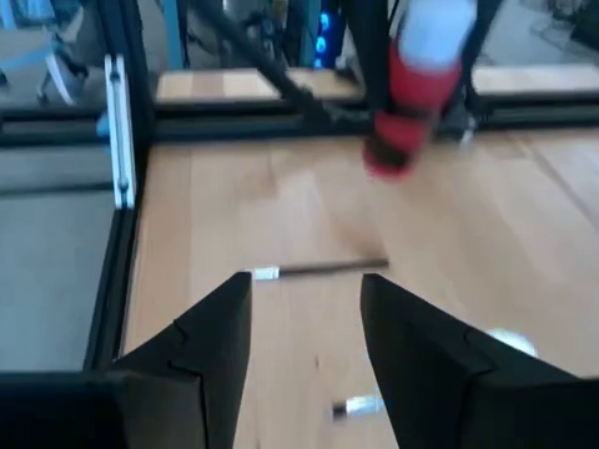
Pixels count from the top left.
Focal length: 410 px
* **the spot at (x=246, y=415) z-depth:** 28 cm.
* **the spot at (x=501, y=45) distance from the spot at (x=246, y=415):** 341 cm.
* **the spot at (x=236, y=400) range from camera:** 9 cm.
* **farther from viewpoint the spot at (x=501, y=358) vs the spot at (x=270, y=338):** The spot at (x=270, y=338).
